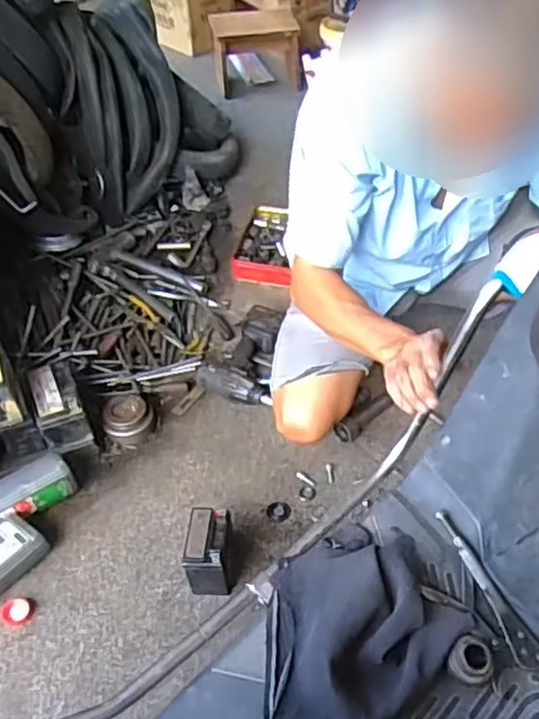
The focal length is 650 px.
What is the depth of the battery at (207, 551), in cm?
118.7
